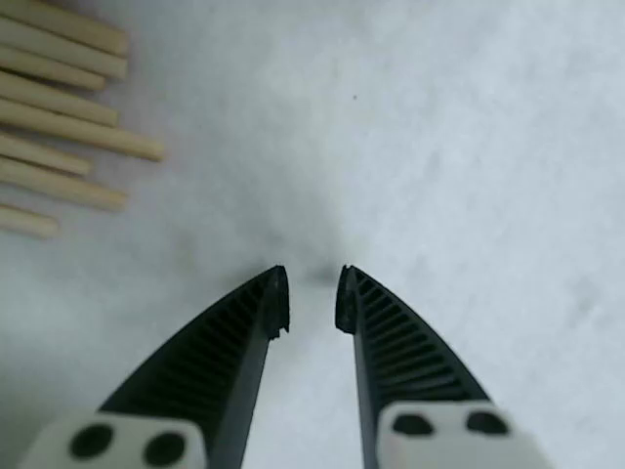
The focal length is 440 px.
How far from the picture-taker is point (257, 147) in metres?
0.14

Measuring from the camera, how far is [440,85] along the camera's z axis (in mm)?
146

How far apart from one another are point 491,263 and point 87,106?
0.14 m

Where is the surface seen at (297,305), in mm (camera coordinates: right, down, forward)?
(-9, 25, 154)

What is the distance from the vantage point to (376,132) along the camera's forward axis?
146 millimetres

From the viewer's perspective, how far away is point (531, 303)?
170 millimetres

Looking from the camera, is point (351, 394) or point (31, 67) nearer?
point (31, 67)

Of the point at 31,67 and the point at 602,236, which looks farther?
the point at 602,236

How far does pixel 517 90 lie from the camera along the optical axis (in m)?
0.15

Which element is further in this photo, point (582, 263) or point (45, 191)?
point (582, 263)

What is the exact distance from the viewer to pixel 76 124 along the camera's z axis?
0.387ft

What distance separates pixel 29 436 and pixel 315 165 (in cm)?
13.1

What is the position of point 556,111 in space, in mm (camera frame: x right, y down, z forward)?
(81, -43, 154)

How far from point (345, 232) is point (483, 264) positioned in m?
0.05

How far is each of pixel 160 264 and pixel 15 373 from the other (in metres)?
0.06

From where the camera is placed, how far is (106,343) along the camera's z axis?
144 millimetres

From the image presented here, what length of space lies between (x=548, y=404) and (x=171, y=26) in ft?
0.64

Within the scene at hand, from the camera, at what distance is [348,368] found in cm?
16.3

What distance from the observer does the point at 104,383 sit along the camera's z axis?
147 millimetres

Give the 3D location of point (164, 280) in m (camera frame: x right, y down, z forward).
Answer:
(-0.051, 0.015, 0.142)

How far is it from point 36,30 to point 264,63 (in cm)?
5.9
